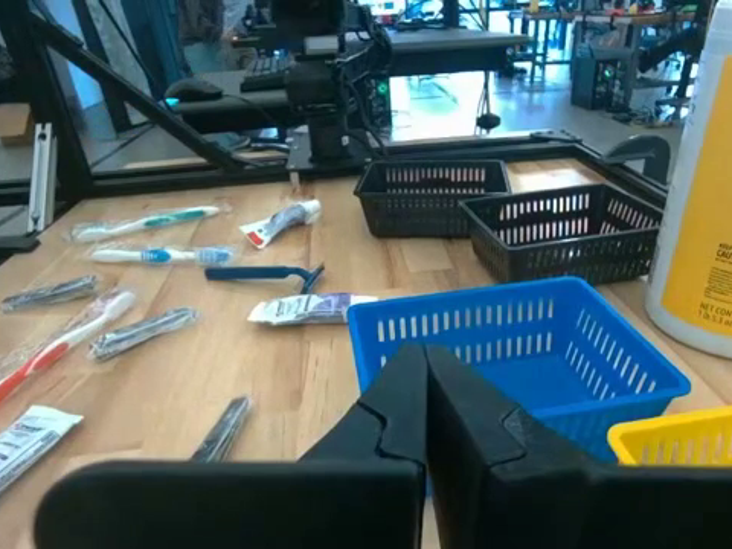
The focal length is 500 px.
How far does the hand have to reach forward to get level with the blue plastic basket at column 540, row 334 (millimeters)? 197 mm
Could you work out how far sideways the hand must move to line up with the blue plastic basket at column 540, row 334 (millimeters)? right 94 mm
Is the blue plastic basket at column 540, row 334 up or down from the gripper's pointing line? down
